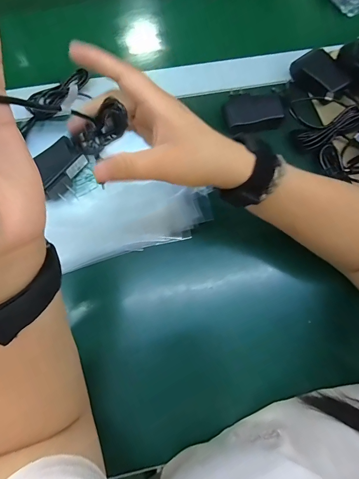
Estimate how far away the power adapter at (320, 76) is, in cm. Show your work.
Opposite edges: (300, 56), (334, 96)
Physical span ~ 7.0 cm
Span in pixels = sqrt((334 - 300)**2 + (96 - 56)**2) = 52 px
Focal length ~ 320 px
Distance = focal length * physical span / span in pixels = 320 * 7.0 / 52 = 43.1 cm
